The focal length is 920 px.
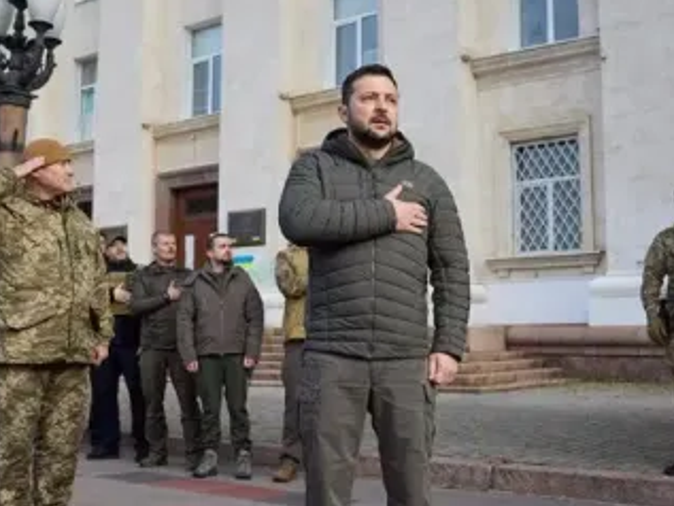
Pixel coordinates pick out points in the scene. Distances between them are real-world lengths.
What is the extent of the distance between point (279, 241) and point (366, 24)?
15.1 ft

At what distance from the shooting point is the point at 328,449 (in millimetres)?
3223

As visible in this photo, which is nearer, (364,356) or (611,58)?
(364,356)

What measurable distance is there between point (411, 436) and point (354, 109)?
122 cm

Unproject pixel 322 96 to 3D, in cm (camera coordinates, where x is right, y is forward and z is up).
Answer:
(-29, 1806, 305)

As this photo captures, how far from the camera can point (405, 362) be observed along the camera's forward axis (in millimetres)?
3304

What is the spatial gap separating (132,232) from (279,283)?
44.5ft

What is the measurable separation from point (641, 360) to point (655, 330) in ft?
25.8

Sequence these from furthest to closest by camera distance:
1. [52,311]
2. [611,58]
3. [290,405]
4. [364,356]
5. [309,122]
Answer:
1. [309,122]
2. [611,58]
3. [290,405]
4. [52,311]
5. [364,356]

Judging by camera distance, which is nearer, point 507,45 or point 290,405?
point 290,405

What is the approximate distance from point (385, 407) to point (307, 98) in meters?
15.5

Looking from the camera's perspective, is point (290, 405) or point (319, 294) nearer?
point (319, 294)

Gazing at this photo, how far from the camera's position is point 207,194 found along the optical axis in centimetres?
2013

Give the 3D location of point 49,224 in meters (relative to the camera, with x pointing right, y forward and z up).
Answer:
(-1.49, 4.78, 0.15)

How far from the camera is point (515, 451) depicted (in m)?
7.43

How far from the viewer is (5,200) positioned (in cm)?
466

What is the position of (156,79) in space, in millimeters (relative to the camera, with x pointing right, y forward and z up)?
(-4097, 21001, 3926)

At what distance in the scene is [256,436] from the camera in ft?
29.2

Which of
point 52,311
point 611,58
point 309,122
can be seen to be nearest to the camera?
point 52,311

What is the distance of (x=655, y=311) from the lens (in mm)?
6311

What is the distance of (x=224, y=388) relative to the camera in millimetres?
7722

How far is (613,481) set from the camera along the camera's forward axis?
243 inches

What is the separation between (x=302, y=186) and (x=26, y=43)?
7441 mm
